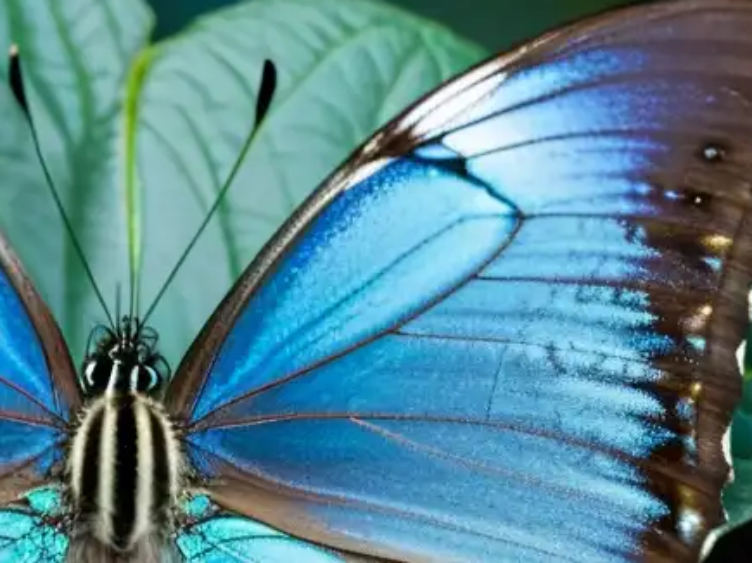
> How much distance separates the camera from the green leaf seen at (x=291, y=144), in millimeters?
277 millimeters, roughly.
